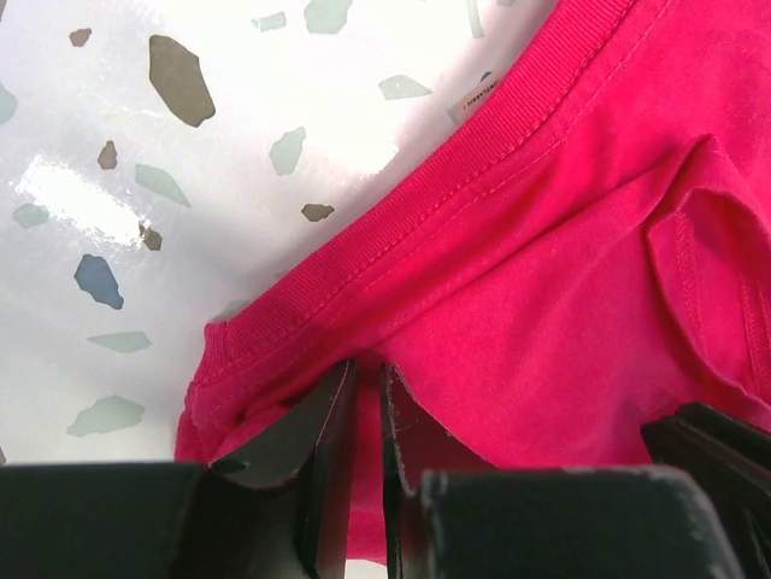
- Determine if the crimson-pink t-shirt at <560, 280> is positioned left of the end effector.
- no
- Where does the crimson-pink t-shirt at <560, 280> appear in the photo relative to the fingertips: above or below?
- The crimson-pink t-shirt at <560, 280> appears above the fingertips in the photo.
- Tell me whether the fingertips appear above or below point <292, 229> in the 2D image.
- In the 2D image, the fingertips are below point <292, 229>.
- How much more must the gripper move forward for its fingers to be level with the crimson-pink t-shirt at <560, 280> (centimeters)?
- 2.3 centimeters along the approach axis.
